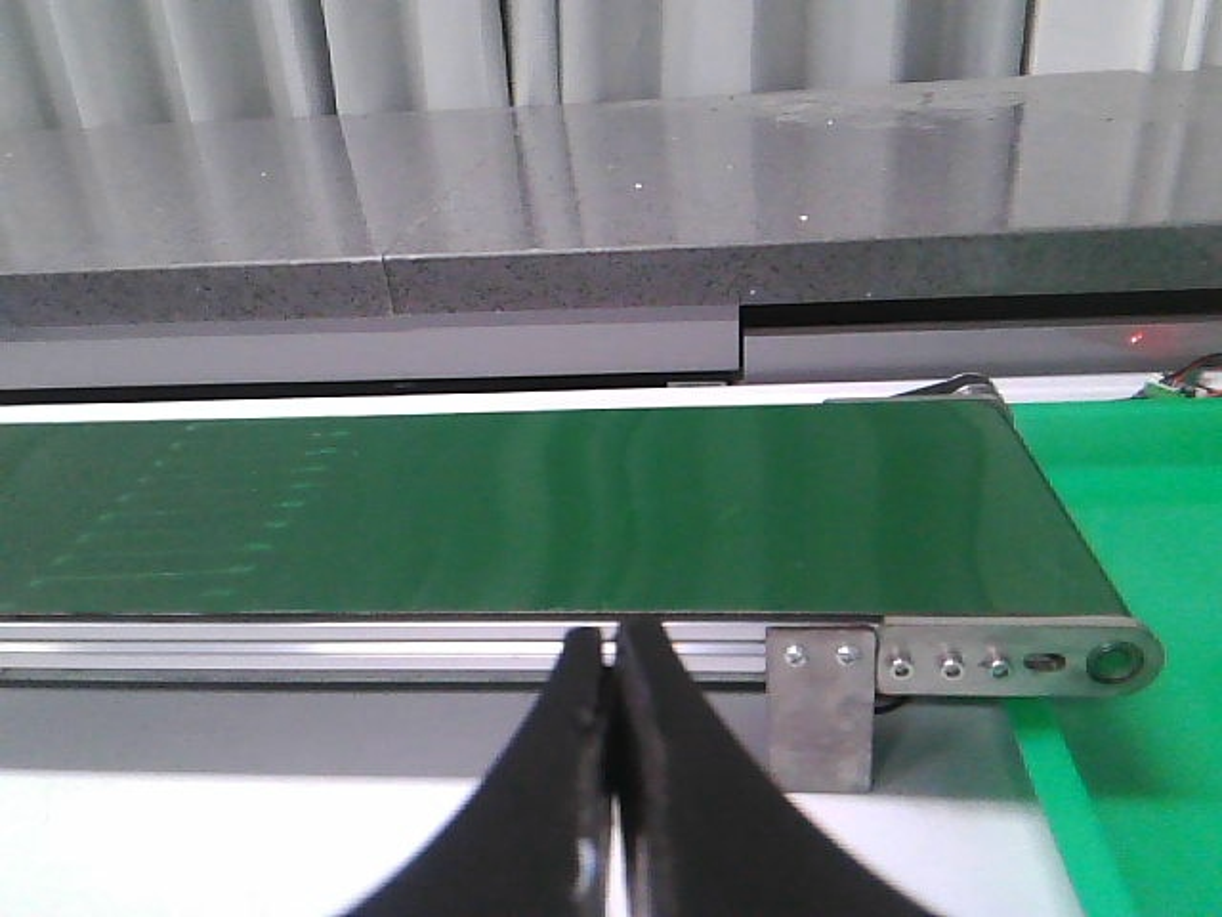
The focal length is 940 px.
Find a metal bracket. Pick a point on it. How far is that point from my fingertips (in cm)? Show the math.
Where the fingertips would meet: pixel (628, 694), depth ≈ 11.7 cm
Metal bracket: pixel (821, 667), depth ≈ 29.7 cm
Ahead = object depth − fingertip depth = 29.7 − 11.7 = 18.0 cm
Right of the fingertips ≈ 6.5 cm
Down from the fingertips ≈ 4.1 cm
Total distance = √(ahead² + right² + down²) = √(18.0² + 6.5² + 4.1²) = 19.6 cm
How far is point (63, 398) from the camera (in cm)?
66.5
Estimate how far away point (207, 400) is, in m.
0.654
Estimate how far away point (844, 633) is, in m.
0.291
